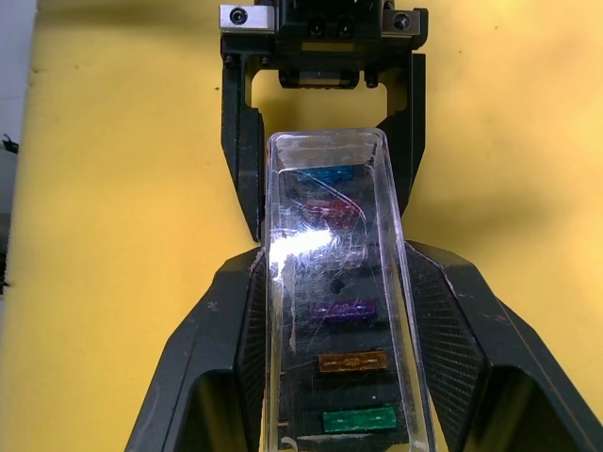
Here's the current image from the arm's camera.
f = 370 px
**Could you estimate how far point (268, 406) is from the camera in cm?**
9 cm

**How far does point (439, 251) lie from the point of view of this shot in cm?**
9 cm

**Depth reading at point (477, 309) in cm?**
7 cm

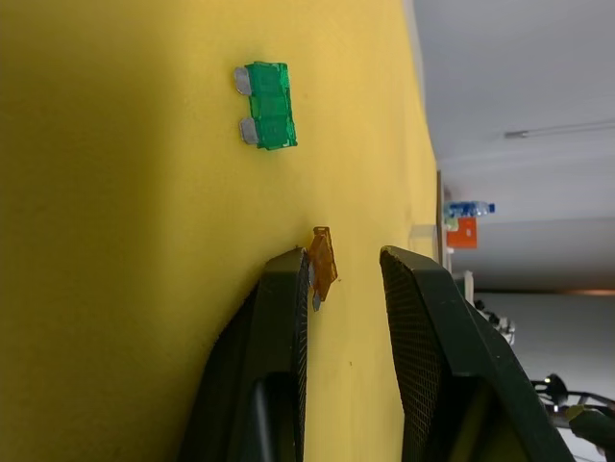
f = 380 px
**Could you estimate how far the orange fuse at pixel (323, 264) is from the camera in cm?**
11 cm

**How far does the green fuse at pixel (265, 105) lie from the point of view of this shot in cm?**
9 cm

**Depth reading at point (439, 281) in cm?**
7 cm

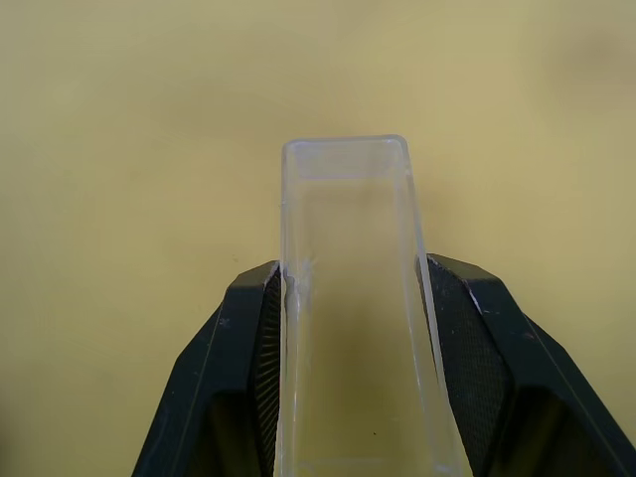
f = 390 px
**Could you estimate how far point (430, 338) is from the camera in cm?**
9 cm

**How far does point (432, 288) lie from the point of view of this shot in cm?**
9 cm

**Depth reading at point (450, 378) in cm?**
8 cm

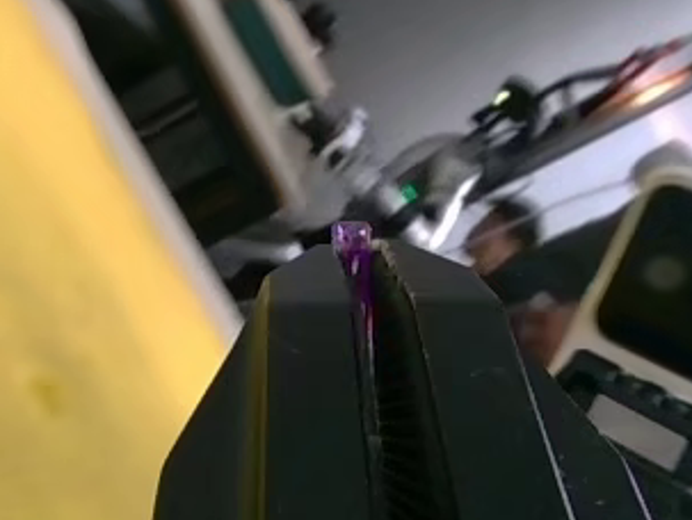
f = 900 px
**Could you estimate how far point (658, 217) is from the camera in cm?**
23 cm

**How far does point (626, 281) lie from the point of view of this shot in cm?**
23 cm

**Depth reading at point (218, 429) in cm?**
7 cm

